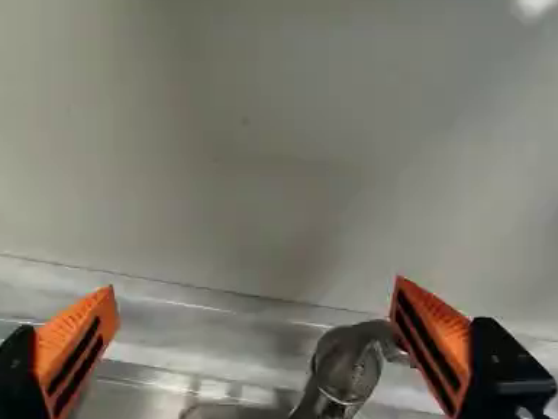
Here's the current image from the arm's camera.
Comparing pixel (539, 203) with pixel (250, 57), the object at greater depth is pixel (539, 203).
The estimated depth of pixel (112, 76) from the camera is 238 mm.
Looking through the camera, pixel (360, 244) is about 330 mm away.
Between pixel (252, 379) and pixel (429, 142), the object deeper in the scene is pixel (252, 379).
In the real scene, pixel (539, 203) and pixel (429, 142) are separated by 113 mm, point to point.
From the lens, pixel (209, 274) is about 369 mm away.
The estimated distance from pixel (250, 57) to pixel (360, 244) is 192 mm.
